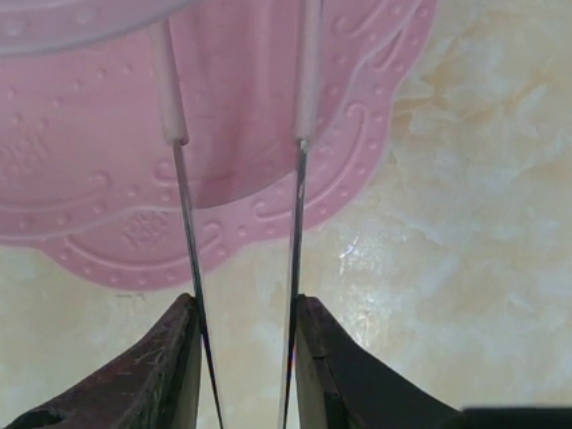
how far past the surface at 136,149 is the surface at 468,138, depth-wise
Answer in meters. Roughly 0.123 metres farther from the camera.
Could you estimate how far the surface at 131,62 is from the camera, in meters? Somewhere near 0.162 metres.
From the surface at 136,149, how far is the surface at 563,102, in meters? ~0.219 metres
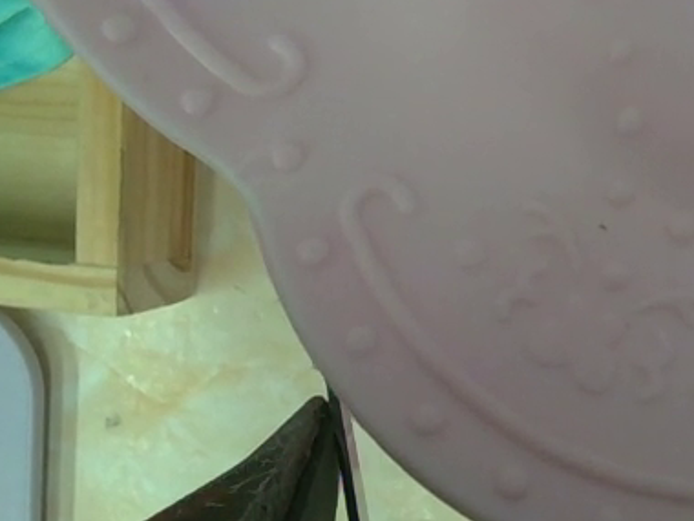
how far past the surface at 316,461 is the surface at 63,85, depth-wise
Answer in meters. Roughly 0.192 metres farther from the camera.
Could you estimate how far the surface at 430,284 is from the camera, in meters? Somewhere near 0.064 metres.
From the surface at 316,461, how far is the surface at 63,85, in meters? ~0.234 metres
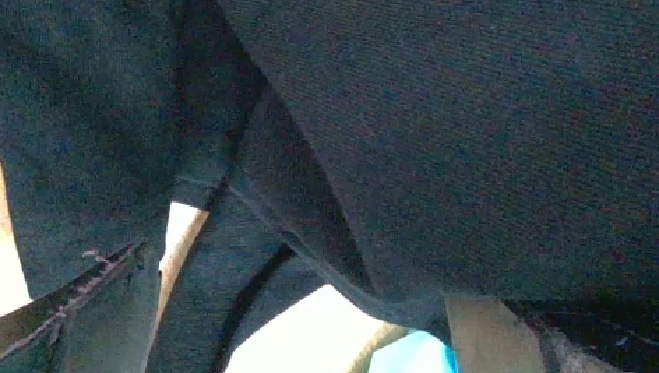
how far past the surface at 582,312 is the surface at 173,281, depth-wise
Answer in meters. Roughly 0.096 metres farther from the camera.
Could you estimate how far the surface at 204,83 is from the camera, in meters? Somewhere near 0.190 metres.
From the surface at 71,49, how far is the surface at 293,71, in meters? ~0.062 metres
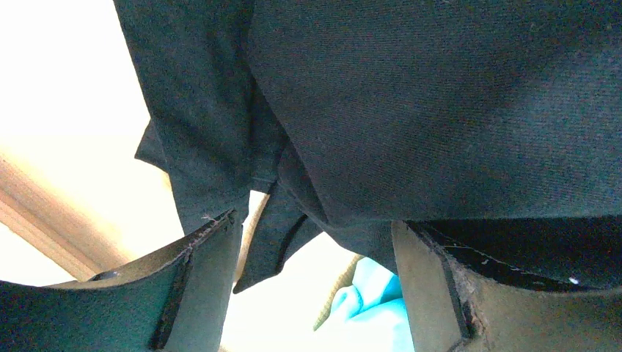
how far past the surface at 322,37 is the surface at 279,97, depth-wise
Answer in meters. Roughly 0.029 metres farther from the camera.
Could you estimate how far the surface at 262,112 is from the camera, in meters? Somewhere near 0.208 metres.
From the surface at 392,308, how far is the surface at 262,112, in meters? ~0.170 metres
